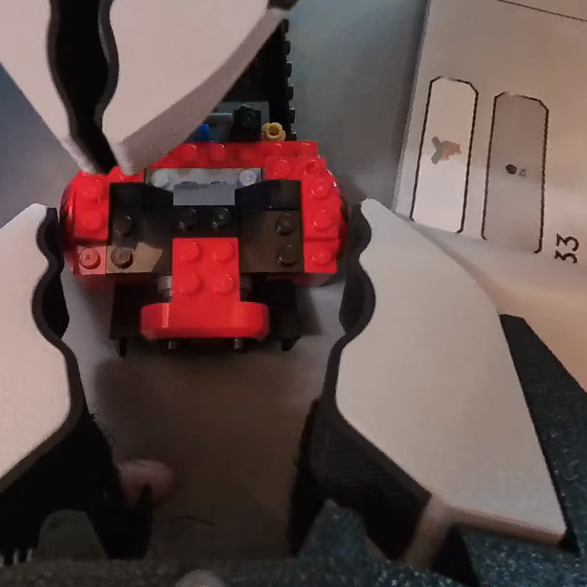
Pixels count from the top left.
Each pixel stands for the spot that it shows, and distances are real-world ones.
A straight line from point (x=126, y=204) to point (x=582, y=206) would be 13.4 cm long.
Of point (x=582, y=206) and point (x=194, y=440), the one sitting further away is point (x=582, y=206).
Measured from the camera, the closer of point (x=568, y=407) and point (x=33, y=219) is point (x=568, y=407).
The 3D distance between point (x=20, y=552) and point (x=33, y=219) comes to 6.7 cm.
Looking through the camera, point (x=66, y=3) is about 7.2 cm away.
